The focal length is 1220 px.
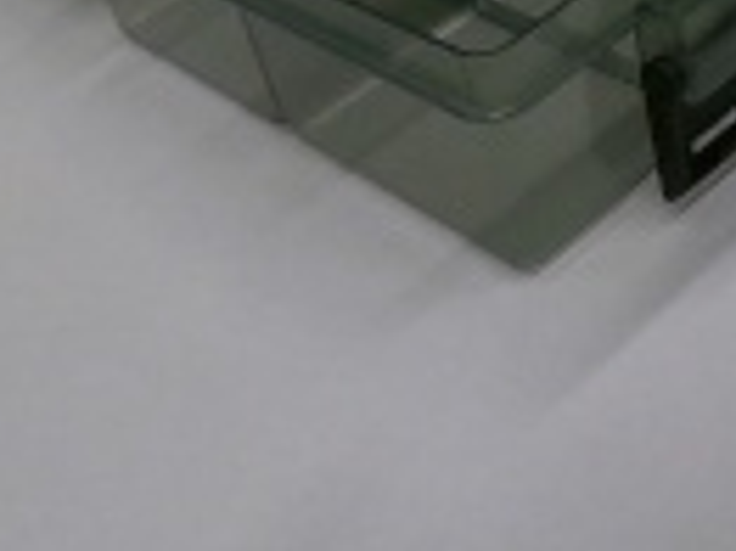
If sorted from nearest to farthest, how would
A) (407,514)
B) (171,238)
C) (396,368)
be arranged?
1. (407,514)
2. (396,368)
3. (171,238)

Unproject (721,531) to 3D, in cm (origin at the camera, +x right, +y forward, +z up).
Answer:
(4.5, 15.0, -3.2)

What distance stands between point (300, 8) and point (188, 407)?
0.06 meters

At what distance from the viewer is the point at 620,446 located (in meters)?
0.16

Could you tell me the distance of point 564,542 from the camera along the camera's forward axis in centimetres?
15.4

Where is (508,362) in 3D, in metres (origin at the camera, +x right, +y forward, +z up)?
(0.021, 0.179, -0.013)

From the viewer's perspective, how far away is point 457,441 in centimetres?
17.1

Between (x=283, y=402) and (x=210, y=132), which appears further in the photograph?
(x=210, y=132)

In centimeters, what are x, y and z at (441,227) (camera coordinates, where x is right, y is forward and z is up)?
(1.2, 20.4, 0.8)

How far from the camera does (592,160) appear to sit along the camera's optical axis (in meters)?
0.18

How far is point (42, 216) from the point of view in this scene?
0.770ft

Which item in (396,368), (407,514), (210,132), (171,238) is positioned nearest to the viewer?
(407,514)

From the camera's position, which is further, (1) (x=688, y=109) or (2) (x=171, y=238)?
(2) (x=171, y=238)

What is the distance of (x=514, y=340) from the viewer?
18.3cm

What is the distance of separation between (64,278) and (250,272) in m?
0.04

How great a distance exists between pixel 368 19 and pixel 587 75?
3.2 centimetres

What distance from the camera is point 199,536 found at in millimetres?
171

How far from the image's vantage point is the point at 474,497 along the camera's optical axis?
0.16 m

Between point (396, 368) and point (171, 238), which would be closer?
point (396, 368)

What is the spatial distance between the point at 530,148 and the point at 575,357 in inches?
1.21

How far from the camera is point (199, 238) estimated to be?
0.22 m

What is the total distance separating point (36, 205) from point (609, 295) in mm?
113

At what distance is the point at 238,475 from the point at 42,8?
0.512 feet
